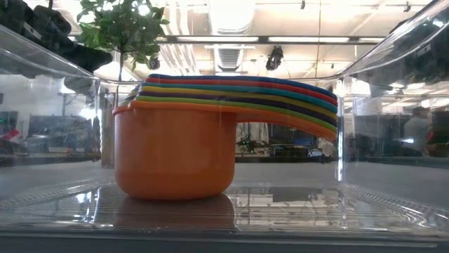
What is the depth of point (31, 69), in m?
0.36
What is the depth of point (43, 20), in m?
0.37
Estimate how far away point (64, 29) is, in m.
0.41
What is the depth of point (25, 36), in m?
0.32
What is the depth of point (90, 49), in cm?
37.8
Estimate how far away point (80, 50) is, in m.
0.37
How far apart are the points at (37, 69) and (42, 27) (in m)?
0.07
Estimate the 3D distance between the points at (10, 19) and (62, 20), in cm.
11.7
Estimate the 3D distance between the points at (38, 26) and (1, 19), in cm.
5.9
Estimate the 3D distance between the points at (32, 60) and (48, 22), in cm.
7.1
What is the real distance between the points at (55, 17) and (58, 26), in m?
0.02
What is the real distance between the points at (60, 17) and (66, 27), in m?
0.02
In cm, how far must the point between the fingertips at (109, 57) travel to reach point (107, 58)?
0.6
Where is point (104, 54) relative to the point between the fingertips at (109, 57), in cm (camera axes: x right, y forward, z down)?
-0.5, -0.6, -0.4
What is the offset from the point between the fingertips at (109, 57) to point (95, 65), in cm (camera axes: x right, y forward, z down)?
-2.2, -0.4, 1.4
